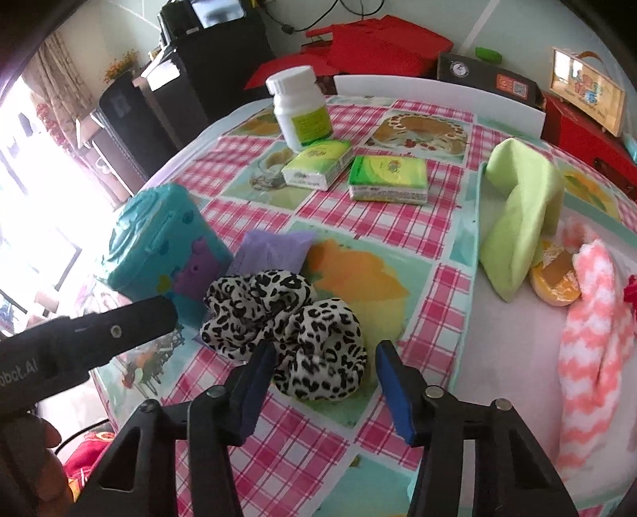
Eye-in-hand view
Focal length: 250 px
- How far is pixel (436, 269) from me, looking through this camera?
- About 5.8 in
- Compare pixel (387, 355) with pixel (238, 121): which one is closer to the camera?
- Pixel (387, 355)
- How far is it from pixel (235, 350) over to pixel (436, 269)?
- About 5.2 in
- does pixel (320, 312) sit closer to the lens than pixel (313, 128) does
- Yes
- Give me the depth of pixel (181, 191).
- About 4.9 in
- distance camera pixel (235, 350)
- About 4.8 in
